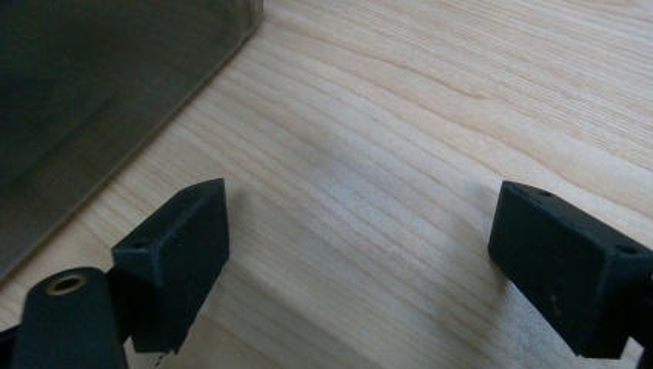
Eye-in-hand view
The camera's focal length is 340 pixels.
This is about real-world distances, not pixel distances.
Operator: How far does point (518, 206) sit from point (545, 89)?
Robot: I'd say 78 millimeters.
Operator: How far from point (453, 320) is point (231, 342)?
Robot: About 61 millimeters, straight-line.
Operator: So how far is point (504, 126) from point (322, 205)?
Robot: Around 74 millimeters, point to point.
